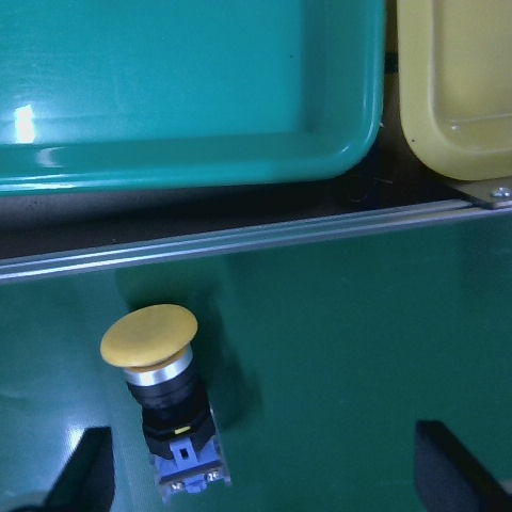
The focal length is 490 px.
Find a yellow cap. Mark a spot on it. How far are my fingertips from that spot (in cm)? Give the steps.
Where the fingertips would meet: pixel (261, 438), depth ≈ 16.0 cm
Yellow cap: pixel (149, 335), depth ≈ 19.3 cm
Forward = object depth − fingertip depth = 19.3 − 16.0 = 3.3 cm
Right of the fingertips ≈ -4.2 cm
Down from the fingertips ≈ -2.8 cm
Distance = √(forward² + right² + down²) = √(3.3² + (-4.2)² + (-2.8)²) = 6.0 cm
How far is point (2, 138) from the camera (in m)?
0.254
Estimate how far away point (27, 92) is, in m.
0.246
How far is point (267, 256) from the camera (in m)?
0.204
